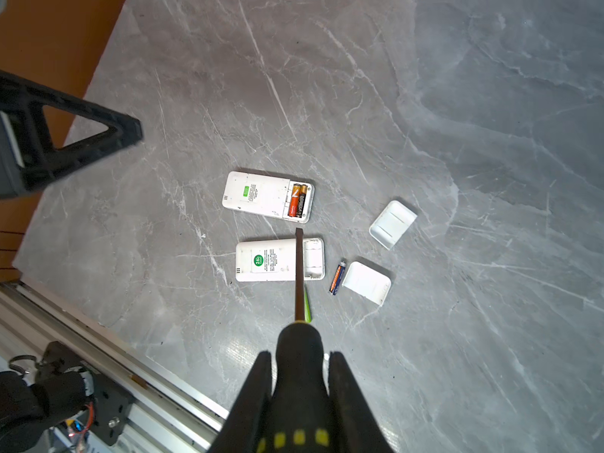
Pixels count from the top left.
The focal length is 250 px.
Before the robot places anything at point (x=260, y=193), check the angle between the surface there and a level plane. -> 1°
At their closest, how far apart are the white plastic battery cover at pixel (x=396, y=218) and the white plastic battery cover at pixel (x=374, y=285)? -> 0.032 m
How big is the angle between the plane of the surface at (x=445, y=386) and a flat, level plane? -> 0°
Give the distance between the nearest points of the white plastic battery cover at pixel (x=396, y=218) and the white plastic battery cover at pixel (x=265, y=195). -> 0.087 m
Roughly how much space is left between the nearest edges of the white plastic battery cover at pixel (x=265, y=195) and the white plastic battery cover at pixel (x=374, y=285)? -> 0.082 m
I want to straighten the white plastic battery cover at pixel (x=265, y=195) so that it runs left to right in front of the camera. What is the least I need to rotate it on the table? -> 12°
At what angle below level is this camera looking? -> 73°
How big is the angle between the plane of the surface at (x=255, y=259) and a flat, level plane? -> 1°
